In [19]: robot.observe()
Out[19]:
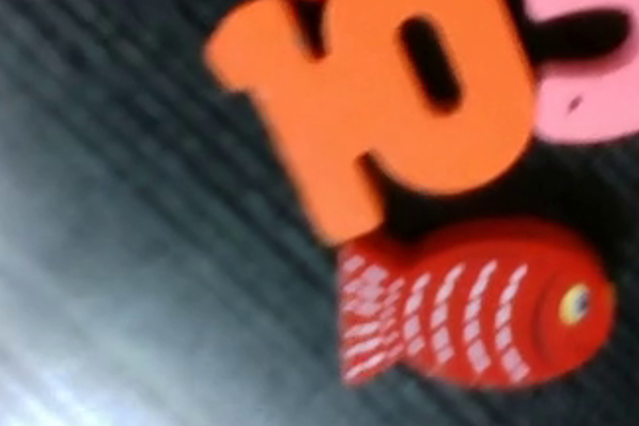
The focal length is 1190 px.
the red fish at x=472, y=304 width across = 2.4 cm
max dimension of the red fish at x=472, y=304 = 3.9 cm
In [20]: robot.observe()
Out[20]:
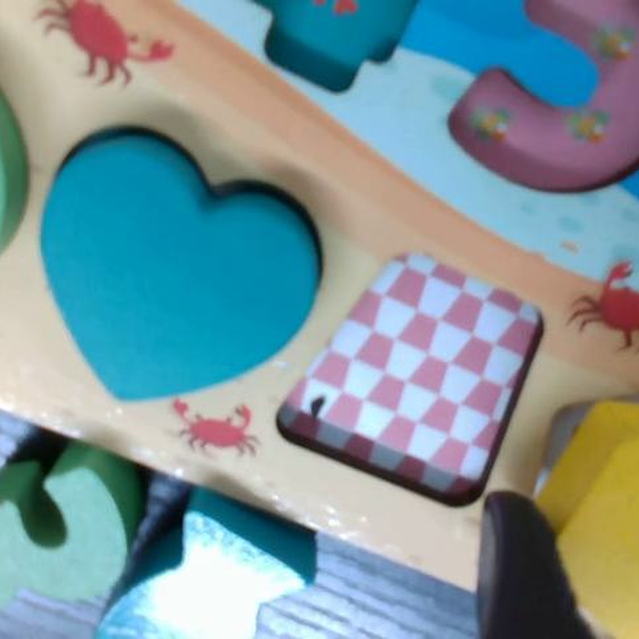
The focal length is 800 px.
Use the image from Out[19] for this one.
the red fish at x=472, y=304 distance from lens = 17.1 cm
